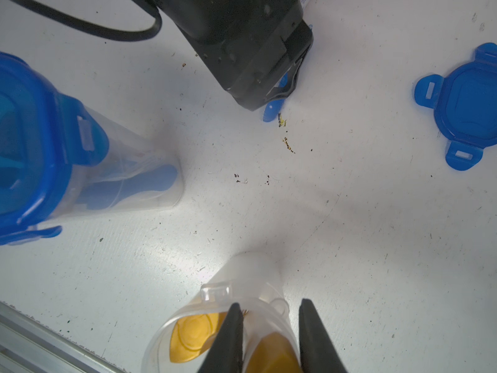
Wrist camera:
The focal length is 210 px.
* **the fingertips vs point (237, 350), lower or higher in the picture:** higher
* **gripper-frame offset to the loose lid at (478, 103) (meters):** 0.228 right / 0.072 up / 0.177 forward
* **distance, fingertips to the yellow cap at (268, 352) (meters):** 0.021
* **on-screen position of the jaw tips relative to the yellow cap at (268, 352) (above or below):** above
